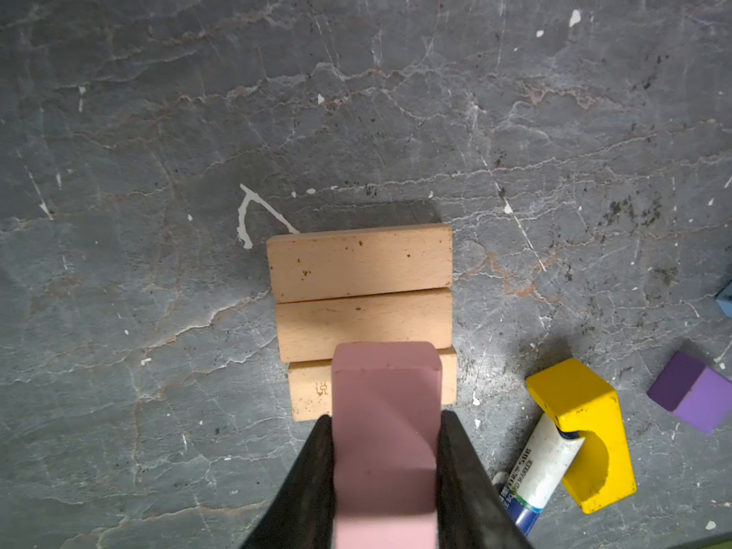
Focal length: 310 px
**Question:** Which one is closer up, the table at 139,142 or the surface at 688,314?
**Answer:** the table at 139,142

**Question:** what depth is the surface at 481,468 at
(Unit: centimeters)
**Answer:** around 7.4 centimeters

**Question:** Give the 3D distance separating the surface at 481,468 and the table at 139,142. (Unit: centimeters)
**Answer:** around 15.7 centimeters

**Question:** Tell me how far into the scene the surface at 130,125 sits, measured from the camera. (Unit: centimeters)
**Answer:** around 12.4 centimeters

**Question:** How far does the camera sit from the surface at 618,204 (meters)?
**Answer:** around 0.139 meters

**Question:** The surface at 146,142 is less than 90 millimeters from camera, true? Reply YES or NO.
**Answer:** NO

